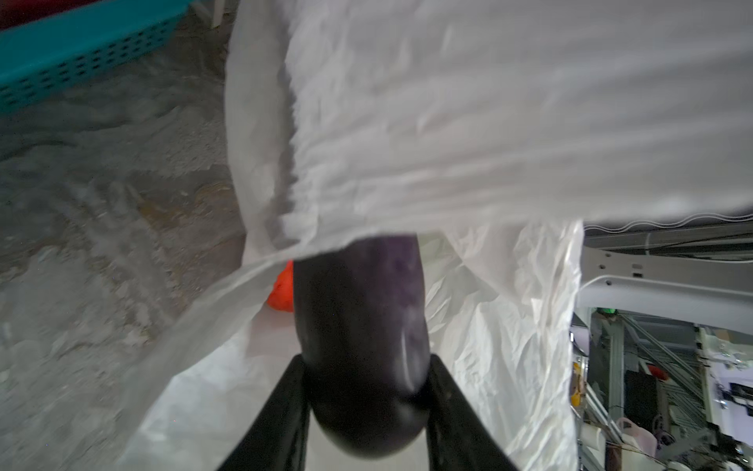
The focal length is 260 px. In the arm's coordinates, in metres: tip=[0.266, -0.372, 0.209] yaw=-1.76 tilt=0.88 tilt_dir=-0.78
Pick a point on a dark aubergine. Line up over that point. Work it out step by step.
Dark aubergine: at (380, 331)
Going straight down, the gripper lands at: (367, 372)
Error right in the image ≈ -0.012 m, after correcting for the viewing angle (in raw pixels, the point is right of the landing spot)
Error up in the image ≈ 0.017 m
Image right, in the arm's axes = (cos(yaw), sin(yaw)) = (cos(-1.76), sin(-1.76)) = (-0.188, -0.982)
Image up, in the arm's axes = (-sin(yaw), cos(yaw)) = (0.982, -0.188)
Move = error right · image right + error up · image up = -0.012 · (-0.188, -0.982) + 0.017 · (0.982, -0.188) = (0.019, 0.009) m
New position = tip + move = (0.266, -0.372) + (0.019, 0.009) = (0.285, -0.363) m
Length of the move = √(0.019² + 0.009²) = 0.021 m
Lined up before moving (within 0.02 m)? 0.021 ≥ 0.02, so no
